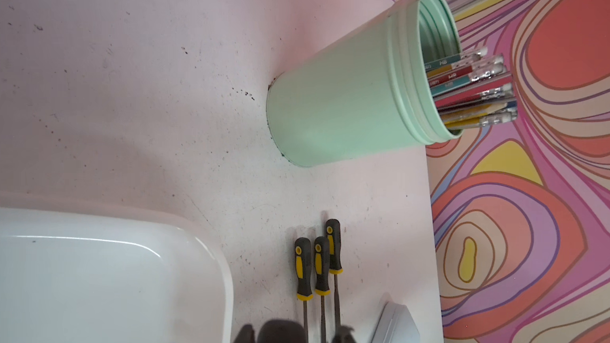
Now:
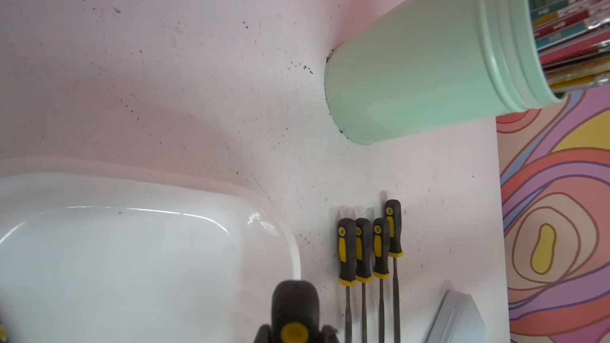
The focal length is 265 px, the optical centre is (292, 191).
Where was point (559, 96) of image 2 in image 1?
[455, 133]
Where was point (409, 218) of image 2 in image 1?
[349, 236]
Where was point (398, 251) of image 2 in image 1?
[338, 267]
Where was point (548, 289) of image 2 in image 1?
[472, 295]
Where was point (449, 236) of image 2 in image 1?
[386, 251]
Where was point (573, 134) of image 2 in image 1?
[485, 160]
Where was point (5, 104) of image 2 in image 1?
out of view
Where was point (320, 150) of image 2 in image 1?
[262, 173]
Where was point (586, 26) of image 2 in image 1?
[470, 78]
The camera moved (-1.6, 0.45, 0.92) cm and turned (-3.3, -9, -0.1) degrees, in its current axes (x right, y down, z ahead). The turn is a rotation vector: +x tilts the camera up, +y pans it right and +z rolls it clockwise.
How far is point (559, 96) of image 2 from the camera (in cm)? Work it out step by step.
Match in image 1: (455, 133)
Lens distortion: small
Corrected for the turn = (455, 133) rotated by (3.3, 9, 0.1) degrees = (523, 109)
Parallax in x = 523 - 559 = -36 px
Pixels from centre = 523 - 292 = 231 px
Depth = (focal length * move right - pixels from centre * move ahead) / parallax = (265 * (-1.6) - 231 * 0.92) / (-36) = (-424 - 212.52) / (-36) = -636.52 / (-36) = 17.7 cm
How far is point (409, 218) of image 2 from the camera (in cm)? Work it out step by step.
Match in image 1: (349, 236)
Lens distortion: small
Corrected for the turn = (349, 236) rotated by (3.3, 9, 0.1) degrees = (394, 222)
Parallax in x = 394 - 409 = -15 px
Pixels from centre = 394 - 292 = 102 px
Depth = (focal length * move right - pixels from centre * move ahead) / parallax = (265 * (-1.6) - 102 * 0.92) / (-15) = (-424 - 93.84) / (-15) = -517.84 / (-15) = 34.5 cm
